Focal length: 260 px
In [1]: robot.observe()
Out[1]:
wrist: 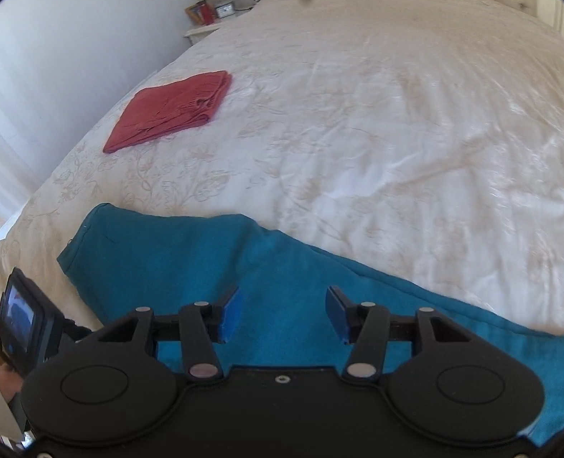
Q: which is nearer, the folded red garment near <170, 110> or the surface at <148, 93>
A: the folded red garment near <170, 110>
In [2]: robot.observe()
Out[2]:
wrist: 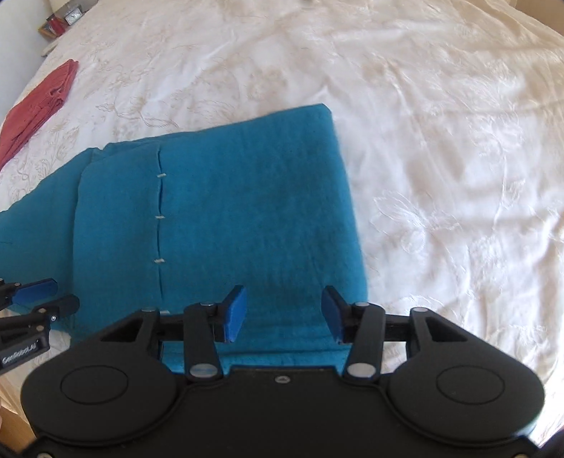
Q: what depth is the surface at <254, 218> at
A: approx. 8 inches
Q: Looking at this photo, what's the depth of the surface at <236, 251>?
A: approx. 8 inches
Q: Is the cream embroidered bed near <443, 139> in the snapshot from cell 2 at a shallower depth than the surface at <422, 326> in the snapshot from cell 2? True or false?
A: false
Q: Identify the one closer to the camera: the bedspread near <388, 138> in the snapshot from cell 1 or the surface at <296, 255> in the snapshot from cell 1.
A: the surface at <296, 255> in the snapshot from cell 1
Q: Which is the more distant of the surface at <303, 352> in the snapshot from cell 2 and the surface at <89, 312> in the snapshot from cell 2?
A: the surface at <89, 312> in the snapshot from cell 2
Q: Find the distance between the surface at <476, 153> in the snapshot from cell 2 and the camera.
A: approx. 8 inches
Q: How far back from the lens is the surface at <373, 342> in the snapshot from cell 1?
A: approx. 3 inches
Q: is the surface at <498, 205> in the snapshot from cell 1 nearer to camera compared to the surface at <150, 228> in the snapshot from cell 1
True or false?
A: true
